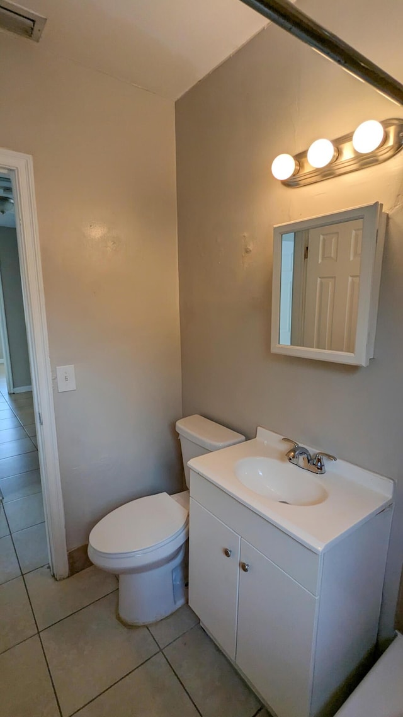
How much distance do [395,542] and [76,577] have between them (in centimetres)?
161

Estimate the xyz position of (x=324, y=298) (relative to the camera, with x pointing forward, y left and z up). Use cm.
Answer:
(121, -45, 22)

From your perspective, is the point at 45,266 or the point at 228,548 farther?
the point at 45,266

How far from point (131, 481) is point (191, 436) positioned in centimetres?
57

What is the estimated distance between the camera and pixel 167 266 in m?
1.97

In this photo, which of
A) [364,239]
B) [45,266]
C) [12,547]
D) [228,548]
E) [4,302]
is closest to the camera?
[364,239]

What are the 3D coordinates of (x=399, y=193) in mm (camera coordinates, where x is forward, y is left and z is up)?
(996, -590, 492)

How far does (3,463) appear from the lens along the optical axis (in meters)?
3.00

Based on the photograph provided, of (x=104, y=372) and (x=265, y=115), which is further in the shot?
(x=104, y=372)

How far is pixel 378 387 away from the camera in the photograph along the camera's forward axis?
1104mm

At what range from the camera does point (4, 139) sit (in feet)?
4.63

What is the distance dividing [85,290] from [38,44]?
1.03m

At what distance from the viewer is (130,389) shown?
1.92 m

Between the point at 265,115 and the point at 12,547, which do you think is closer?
the point at 265,115

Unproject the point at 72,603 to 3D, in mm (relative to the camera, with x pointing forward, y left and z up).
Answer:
(1665, 641, -1218)

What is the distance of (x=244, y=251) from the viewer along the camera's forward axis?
1.54 meters

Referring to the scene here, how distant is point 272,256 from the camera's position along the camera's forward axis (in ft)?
4.50

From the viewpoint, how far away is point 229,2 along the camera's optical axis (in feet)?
3.98

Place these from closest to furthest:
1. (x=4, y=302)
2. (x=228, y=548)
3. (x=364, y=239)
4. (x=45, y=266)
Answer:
(x=364, y=239), (x=228, y=548), (x=45, y=266), (x=4, y=302)

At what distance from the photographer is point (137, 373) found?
194 cm

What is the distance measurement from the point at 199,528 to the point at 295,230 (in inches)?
48.8

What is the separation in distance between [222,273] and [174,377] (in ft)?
2.43

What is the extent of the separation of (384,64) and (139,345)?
1522mm
